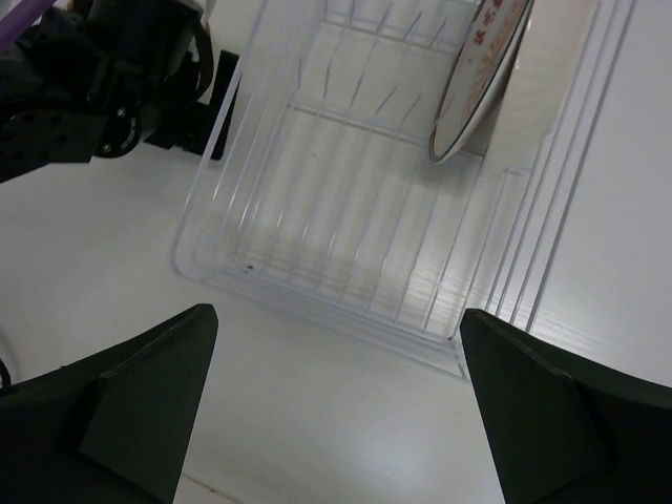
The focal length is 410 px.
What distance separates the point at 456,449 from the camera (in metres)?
0.424

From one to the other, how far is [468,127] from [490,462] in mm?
333

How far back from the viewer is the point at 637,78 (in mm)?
433

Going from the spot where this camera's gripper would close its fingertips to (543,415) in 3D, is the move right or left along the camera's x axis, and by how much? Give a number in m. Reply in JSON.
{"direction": "right", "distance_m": 0.047}

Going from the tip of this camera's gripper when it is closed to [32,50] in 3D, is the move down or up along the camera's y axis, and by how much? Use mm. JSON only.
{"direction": "up", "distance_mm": 139}

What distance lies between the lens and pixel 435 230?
445mm

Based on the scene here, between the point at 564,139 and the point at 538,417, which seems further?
the point at 564,139

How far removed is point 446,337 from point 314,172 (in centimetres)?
23.1

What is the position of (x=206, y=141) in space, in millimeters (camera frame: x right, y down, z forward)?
(-128, -108, 385)

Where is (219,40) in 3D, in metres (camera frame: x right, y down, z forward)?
(-0.148, -0.260, 0.491)

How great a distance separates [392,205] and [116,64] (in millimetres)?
288

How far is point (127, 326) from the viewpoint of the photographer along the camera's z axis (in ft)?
1.565

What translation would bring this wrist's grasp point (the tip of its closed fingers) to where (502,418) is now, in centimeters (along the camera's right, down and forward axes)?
(4.6, 2.3, -3.6)

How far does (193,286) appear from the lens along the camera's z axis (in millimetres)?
472

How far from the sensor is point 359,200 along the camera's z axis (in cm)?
45.7

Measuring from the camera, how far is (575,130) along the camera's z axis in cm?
43.2

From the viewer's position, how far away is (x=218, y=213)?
0.476m

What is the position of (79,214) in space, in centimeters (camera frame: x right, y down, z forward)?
(-32.0, -5.1, 49.6)

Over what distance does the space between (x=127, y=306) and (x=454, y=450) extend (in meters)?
0.397

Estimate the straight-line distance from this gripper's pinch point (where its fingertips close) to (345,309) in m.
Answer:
0.302

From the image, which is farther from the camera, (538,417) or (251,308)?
(251,308)

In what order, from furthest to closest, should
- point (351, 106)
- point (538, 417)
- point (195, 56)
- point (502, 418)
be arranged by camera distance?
point (351, 106) > point (195, 56) > point (502, 418) > point (538, 417)

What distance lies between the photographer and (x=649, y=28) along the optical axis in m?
0.436

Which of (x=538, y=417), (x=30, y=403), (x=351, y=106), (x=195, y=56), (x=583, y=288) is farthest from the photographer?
(x=351, y=106)

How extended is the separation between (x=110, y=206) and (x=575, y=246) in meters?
0.528

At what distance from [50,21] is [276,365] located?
348 millimetres
